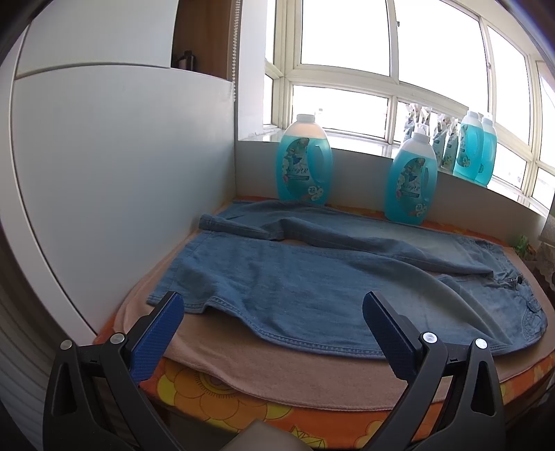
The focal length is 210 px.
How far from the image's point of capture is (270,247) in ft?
1.33

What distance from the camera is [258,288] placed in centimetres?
30.6

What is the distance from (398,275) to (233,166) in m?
0.53

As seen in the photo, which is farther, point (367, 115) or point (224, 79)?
point (367, 115)

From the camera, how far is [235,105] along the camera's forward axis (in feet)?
1.80

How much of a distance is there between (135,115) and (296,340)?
1.267ft

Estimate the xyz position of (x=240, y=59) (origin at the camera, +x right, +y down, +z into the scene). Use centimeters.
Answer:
(-9.9, -50.8, 48.6)

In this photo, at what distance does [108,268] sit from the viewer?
24.3cm

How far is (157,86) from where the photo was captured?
26.2 cm

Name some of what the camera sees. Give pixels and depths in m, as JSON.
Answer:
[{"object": "white panel", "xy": [121, 173], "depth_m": 0.250}, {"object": "beige towel", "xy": [278, 368], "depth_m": 0.200}]

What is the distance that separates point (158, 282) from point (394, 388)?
0.37 m

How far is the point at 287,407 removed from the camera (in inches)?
6.31

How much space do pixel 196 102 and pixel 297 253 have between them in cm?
37.9

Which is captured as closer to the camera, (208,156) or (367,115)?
(208,156)

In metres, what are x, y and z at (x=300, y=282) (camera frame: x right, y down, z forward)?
(0.041, 0.080, 0.320)

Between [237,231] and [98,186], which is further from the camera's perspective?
[237,231]

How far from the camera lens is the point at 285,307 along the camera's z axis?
10.85 inches

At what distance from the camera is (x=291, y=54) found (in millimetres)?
946
